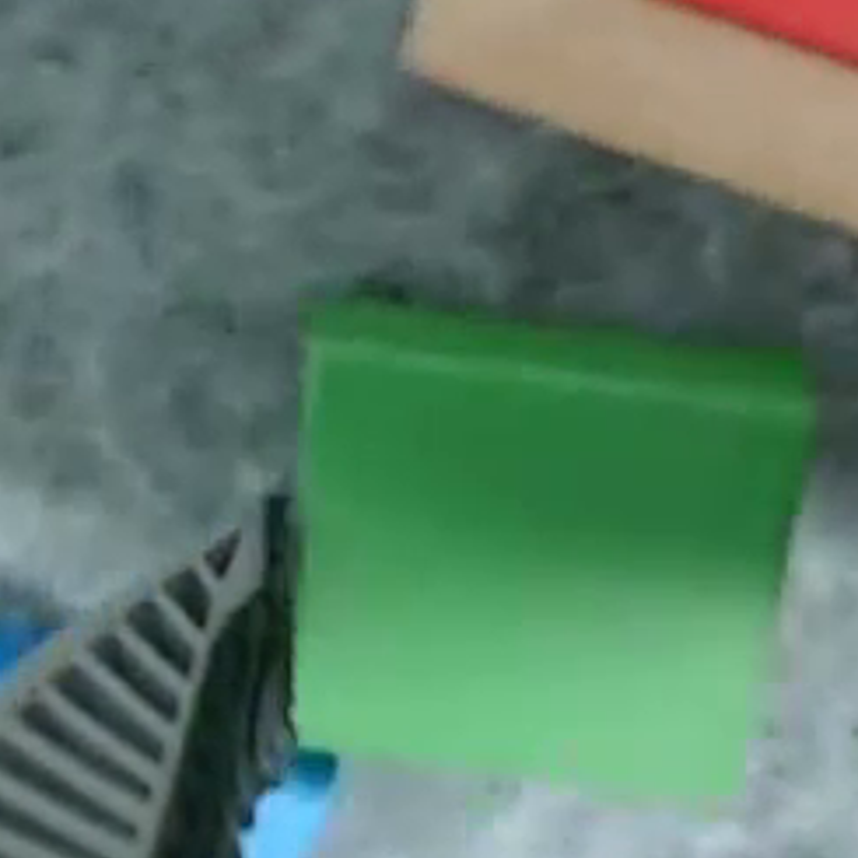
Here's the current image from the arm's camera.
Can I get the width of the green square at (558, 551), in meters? 0.034 meters
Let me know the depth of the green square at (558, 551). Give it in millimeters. 110 millimeters
